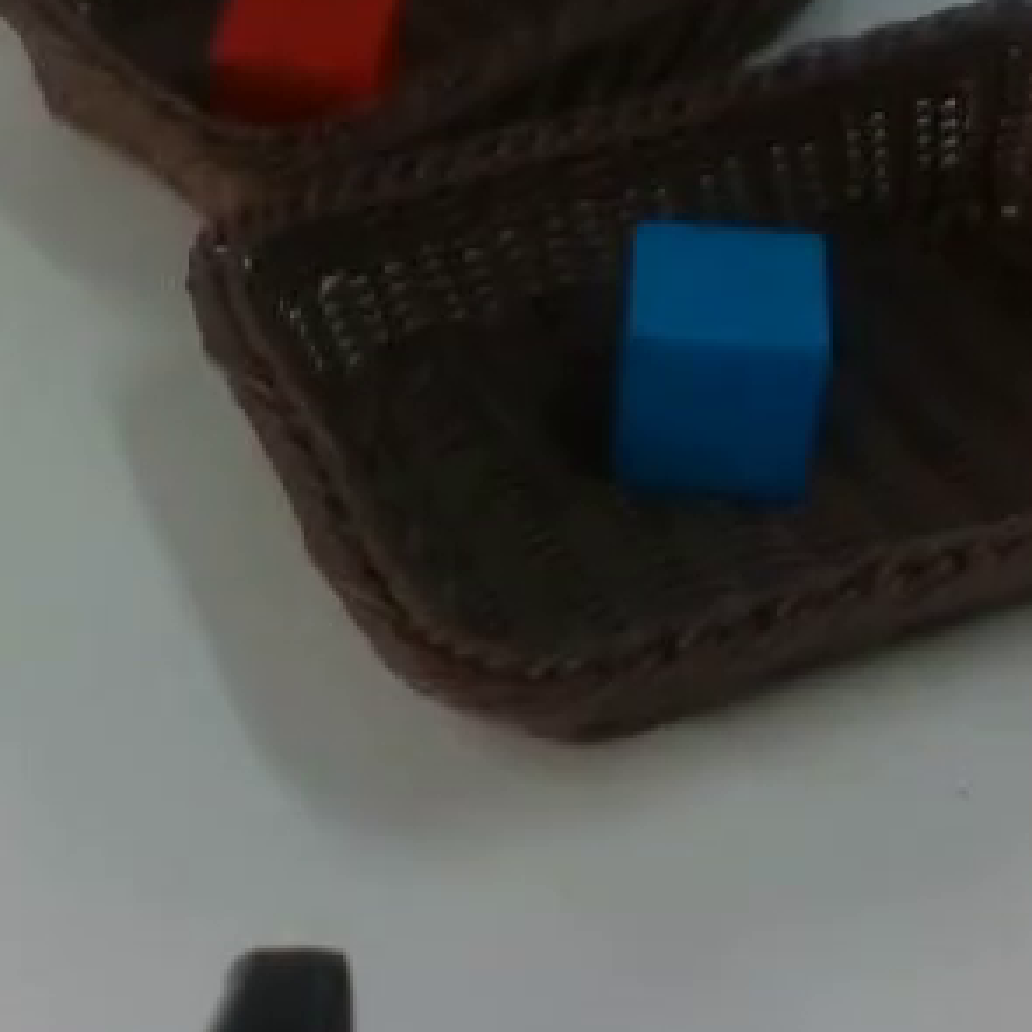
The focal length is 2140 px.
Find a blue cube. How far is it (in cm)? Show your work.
Location: (725, 358)
Opposite edges: (711, 498), (734, 226)
Size in the image = √((734 - 711)² + (498 - 226)²) = 273 px
Actual size ≈ 7.0 cm
Distance from the camera = focal length × actual size / size in the image = 2140 × 7.0 / 273 = 54.9 cm
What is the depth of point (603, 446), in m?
0.57
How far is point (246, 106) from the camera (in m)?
0.63
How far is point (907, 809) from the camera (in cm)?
50.6
